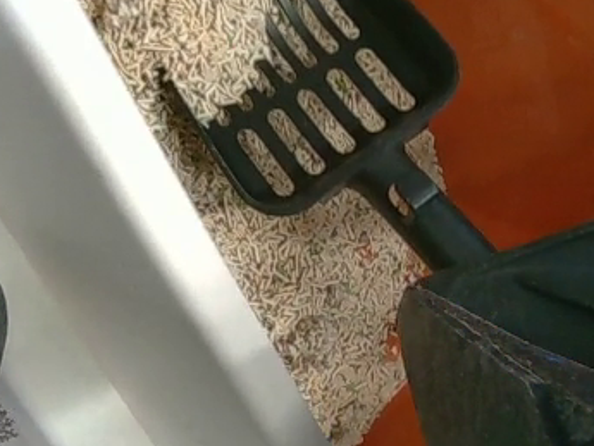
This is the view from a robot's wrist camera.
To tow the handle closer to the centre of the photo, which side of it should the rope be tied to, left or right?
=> Left.
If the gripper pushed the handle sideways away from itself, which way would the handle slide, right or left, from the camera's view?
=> Right.
